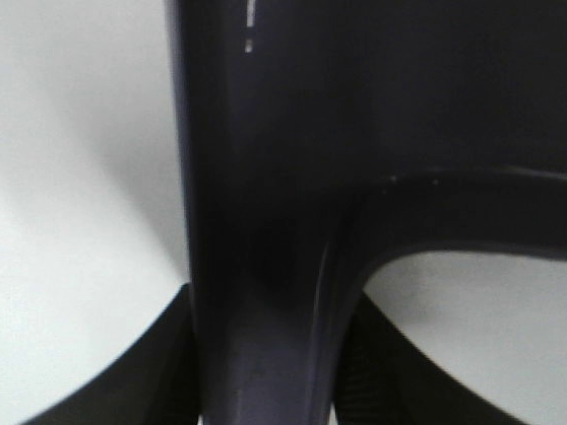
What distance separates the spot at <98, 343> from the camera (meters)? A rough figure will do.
0.15 metres
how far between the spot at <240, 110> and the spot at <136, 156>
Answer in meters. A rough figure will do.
0.03 metres
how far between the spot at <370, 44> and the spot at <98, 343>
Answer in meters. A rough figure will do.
0.12 metres
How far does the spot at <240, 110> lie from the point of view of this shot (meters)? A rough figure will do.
0.12 metres
